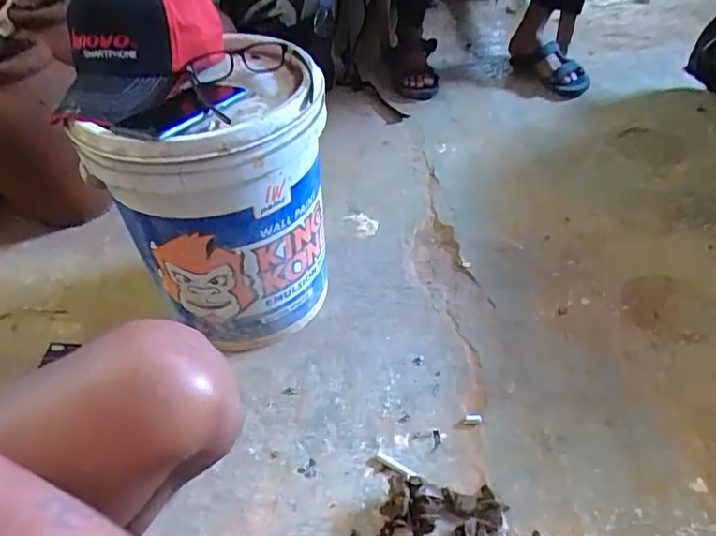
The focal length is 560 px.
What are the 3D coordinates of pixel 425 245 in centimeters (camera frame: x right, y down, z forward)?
(12.0, -4.1, 100.2)

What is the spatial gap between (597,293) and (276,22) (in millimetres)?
1015

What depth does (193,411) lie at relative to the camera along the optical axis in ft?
1.204

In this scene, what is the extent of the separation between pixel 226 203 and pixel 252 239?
0.217ft

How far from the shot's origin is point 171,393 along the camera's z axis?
36.7cm

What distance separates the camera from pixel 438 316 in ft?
2.867

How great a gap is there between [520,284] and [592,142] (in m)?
0.459

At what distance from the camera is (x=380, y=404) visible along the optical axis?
775 mm

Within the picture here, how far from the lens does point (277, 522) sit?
0.668 meters

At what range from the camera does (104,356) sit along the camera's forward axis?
1.260 feet

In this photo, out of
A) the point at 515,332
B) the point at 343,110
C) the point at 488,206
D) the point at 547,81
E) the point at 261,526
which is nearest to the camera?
the point at 261,526

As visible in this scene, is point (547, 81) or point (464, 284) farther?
point (547, 81)

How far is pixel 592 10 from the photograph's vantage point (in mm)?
1553

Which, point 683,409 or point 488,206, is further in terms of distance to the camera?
point 488,206

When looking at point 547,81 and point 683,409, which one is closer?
point 683,409

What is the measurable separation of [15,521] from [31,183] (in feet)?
3.217

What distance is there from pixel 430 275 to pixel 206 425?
0.625 meters

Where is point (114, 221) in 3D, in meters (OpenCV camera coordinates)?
(-0.497, -0.095, 1.144)

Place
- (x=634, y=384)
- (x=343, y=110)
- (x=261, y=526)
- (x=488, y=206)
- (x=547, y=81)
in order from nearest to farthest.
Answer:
(x=261, y=526)
(x=634, y=384)
(x=488, y=206)
(x=547, y=81)
(x=343, y=110)

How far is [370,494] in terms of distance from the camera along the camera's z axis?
0.678 metres

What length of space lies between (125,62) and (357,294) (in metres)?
0.480

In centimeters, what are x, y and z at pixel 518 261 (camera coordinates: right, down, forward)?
(26.8, -1.0, 93.5)

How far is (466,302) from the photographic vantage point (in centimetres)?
88.1
